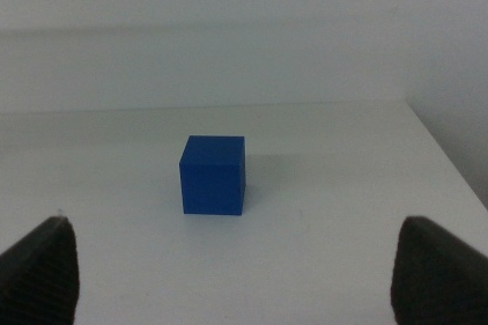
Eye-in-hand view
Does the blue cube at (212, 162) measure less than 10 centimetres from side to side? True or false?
true
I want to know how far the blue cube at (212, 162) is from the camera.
About 42.3 centimetres from the camera.
